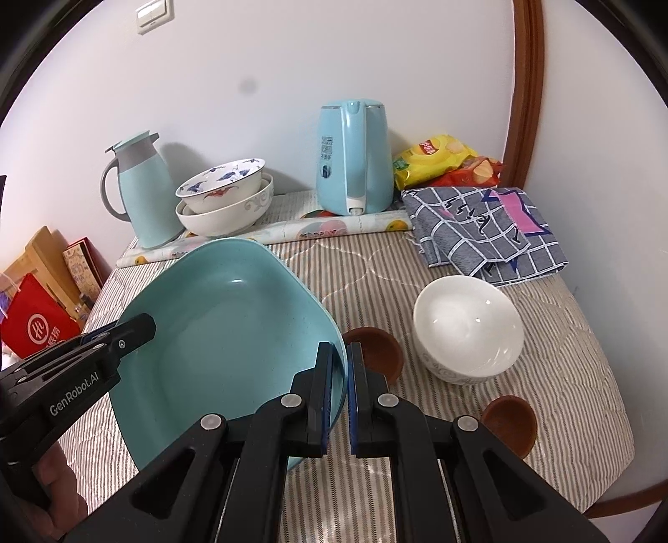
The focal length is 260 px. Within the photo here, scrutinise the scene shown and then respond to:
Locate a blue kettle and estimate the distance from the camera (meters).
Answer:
(355, 158), 0.324 meters

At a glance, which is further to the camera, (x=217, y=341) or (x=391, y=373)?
(x=391, y=373)

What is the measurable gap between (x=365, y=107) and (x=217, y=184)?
0.352 meters

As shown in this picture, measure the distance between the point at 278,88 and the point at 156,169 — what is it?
0.290 meters

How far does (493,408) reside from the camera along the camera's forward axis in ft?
0.632

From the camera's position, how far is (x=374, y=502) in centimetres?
17.0

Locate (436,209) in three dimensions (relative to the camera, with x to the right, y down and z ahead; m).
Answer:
(0.147, -0.114, 0.358)

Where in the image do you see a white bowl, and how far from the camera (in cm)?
(468, 326), 27.0 cm

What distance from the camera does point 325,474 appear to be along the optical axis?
19.2 centimetres

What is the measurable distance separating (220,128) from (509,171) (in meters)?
0.709

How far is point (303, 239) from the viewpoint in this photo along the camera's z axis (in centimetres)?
41.6

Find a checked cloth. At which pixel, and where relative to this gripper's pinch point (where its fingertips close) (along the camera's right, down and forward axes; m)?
(484, 230), offset (0.232, -0.124, 0.231)

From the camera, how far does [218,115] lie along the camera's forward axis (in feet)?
1.338

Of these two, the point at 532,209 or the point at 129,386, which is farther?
the point at 532,209

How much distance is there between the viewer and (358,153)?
1.048 feet

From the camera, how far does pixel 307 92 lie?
1.333 feet

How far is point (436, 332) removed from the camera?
0.873ft

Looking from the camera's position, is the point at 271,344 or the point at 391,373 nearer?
the point at 271,344

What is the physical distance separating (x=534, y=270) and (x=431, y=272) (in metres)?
0.188

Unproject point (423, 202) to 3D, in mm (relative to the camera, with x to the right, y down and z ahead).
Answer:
(127, -125, 362)
